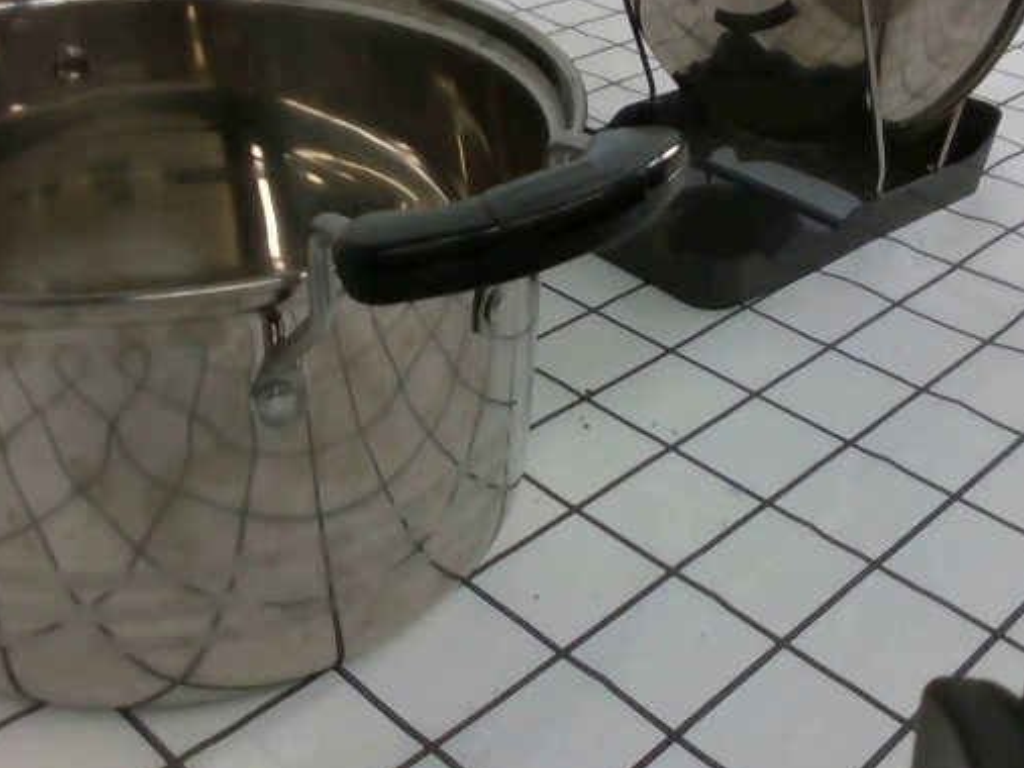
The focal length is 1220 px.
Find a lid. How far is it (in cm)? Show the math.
Location: (823, 29)
Endpoints: (653, 49), (1004, 49)
Size in the image = 1004 - 653 = 351 px
Physical size ≈ 15.0 cm
Depth = focal length * physical size / size in the image = 1220 * 15.0 / 351 = 52.1 cm
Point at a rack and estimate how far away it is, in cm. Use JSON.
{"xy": [802, 201], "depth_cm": 54.5}
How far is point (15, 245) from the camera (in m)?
0.416
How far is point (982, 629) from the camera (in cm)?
38.0
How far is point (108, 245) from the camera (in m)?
0.431
